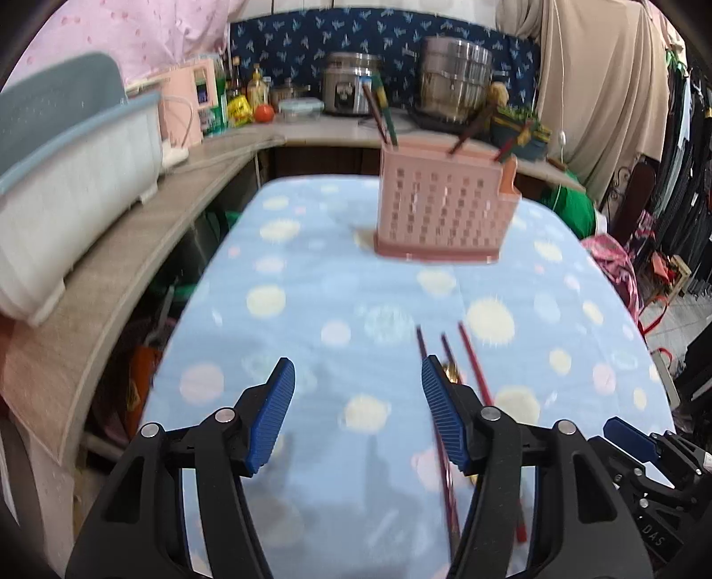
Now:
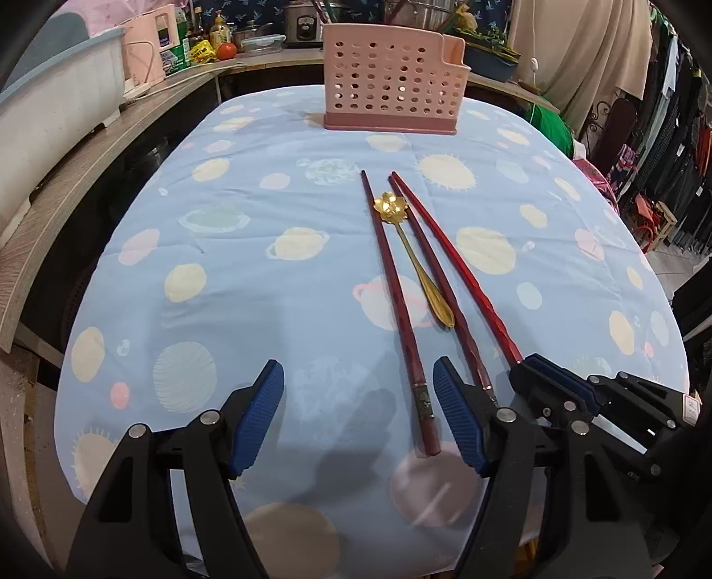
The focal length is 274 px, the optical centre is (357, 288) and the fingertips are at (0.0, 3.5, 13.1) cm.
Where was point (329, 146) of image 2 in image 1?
[383, 286]
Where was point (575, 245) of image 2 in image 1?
[591, 385]
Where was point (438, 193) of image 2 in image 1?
[483, 351]
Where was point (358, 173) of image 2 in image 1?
[414, 329]
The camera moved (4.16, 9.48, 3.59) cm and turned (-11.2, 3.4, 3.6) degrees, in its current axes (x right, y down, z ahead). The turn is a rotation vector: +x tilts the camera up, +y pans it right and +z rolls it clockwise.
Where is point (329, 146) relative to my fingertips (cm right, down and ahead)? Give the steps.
Same point in image 1: (383, 286)
Lens distortion: too large to triangulate
Depth by eye ≈ 28.0 cm
Right of the camera ≈ -3.1 cm
Down from the camera ≈ -16.1 cm
From the fingertips = (right, down, depth) - fingertips = (-3.1, -16.1, 28.0) - (0.0, 3.5, 13.1) = (-3.1, -19.6, 14.9) cm
If I closed now, would that point be between the fingertips? no
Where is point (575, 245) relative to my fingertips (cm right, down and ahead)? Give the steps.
Same point in image 1: (591, 385)
Lens distortion: too large to triangulate
Depth by eye ≈ 21.6 cm
Right of the camera ≈ 22.8 cm
Down from the camera ≈ -4.5 cm
From the fingertips = (right, down, depth) - fingertips = (22.8, -4.5, 21.6) - (0.0, 3.5, 13.1) = (22.8, -8.0, 8.5) cm
If I closed now, would that point be between the fingertips? no
